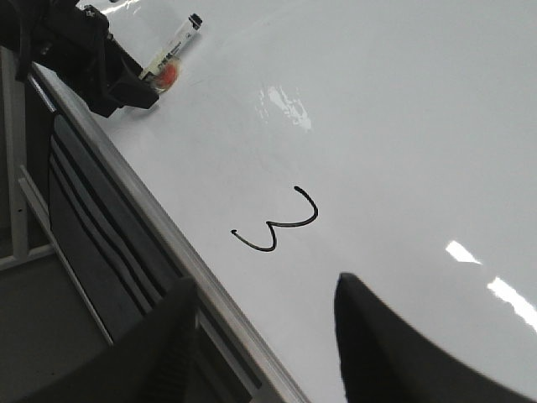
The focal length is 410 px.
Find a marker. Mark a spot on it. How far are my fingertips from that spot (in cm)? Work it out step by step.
Where the fingertips would meet: pixel (274, 304), depth ~ 11.7 cm
Marker: pixel (161, 73), depth ~ 46.9 cm
Forward = object depth - fingertip depth = 46.9 - 11.7 = 35.2 cm
Right of the fingertips ~ -12.6 cm
Down from the fingertips ~ -16.7 cm
Distance = sqrt(forward**2 + right**2 + down**2) = sqrt(35.2**2 + (-12.6)**2 + (-16.7)**2) = 40.9 cm
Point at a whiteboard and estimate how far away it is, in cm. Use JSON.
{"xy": [390, 108], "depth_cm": 35.1}
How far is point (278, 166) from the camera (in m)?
0.395
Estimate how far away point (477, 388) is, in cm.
6.4
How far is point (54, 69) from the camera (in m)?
0.372
